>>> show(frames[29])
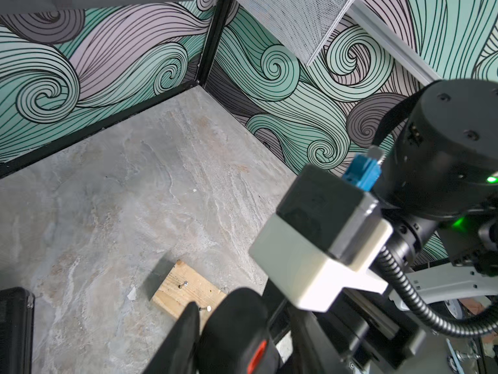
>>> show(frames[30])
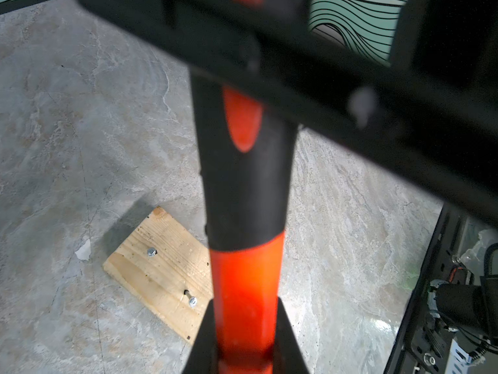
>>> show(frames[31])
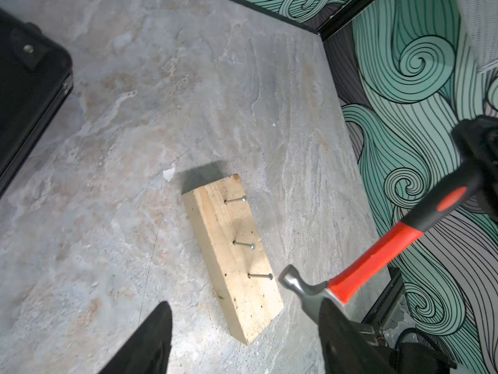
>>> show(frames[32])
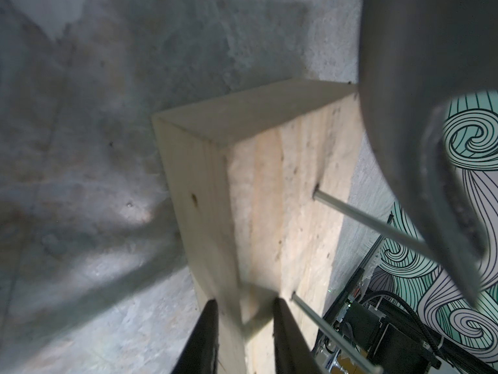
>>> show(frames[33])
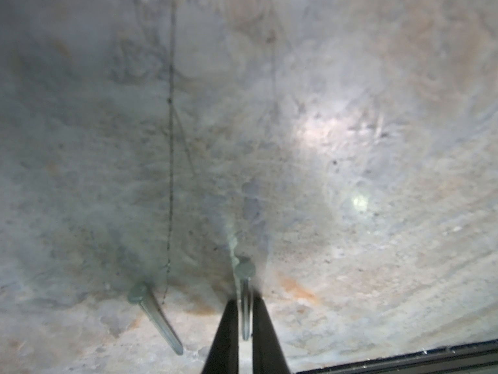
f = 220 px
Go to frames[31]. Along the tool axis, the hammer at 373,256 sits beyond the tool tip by 9.4 centimeters.
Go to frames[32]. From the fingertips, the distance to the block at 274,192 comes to 5.7 centimeters.
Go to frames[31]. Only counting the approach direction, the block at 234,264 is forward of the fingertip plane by 15.2 centimeters.
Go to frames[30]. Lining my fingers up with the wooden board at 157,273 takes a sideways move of 9.1 centimeters to the left.
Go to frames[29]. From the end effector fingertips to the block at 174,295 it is 34.8 centimeters.
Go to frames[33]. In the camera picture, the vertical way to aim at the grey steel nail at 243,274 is up.
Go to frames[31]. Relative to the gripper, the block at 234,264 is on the left.
